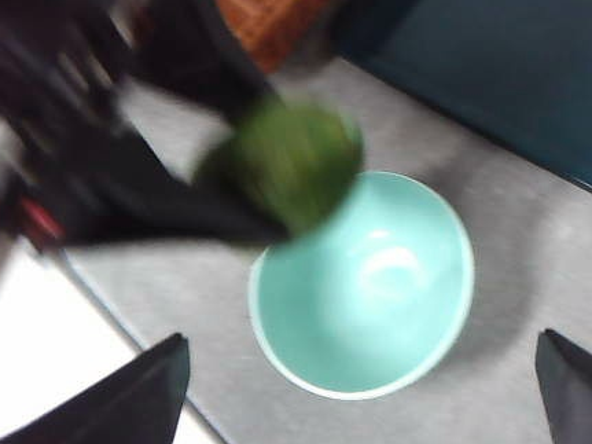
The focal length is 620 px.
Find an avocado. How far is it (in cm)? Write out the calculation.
Position in the image: (286, 162)
Edge pixels: (254, 113), (342, 201)
Size in pixels = √((342 - 254)² + (201 - 113)²) = 124 px
Real size ≈ 4.7 cm
Distance from the camera = focal length × real size / size in pixels = 620 × 4.7 / 124 = 23.5 cm
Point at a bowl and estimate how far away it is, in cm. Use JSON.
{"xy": [366, 289], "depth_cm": 37.3}
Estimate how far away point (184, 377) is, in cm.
12.1
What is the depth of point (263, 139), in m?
0.222
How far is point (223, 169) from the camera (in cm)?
22.9
